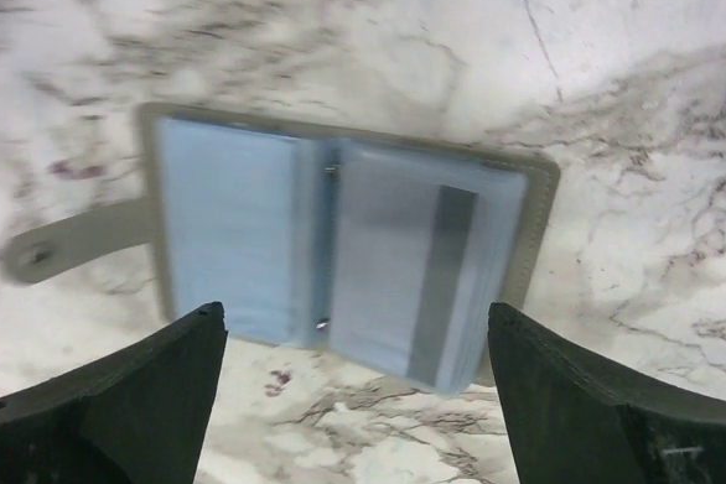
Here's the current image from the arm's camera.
How far must I translate sideways so my jaws align with the card holder near (368, 248)? 0.4 cm to the right.
Quick check: fingertips to the card holder near (368, 248), along the approach axis, how far? About 3.9 cm.
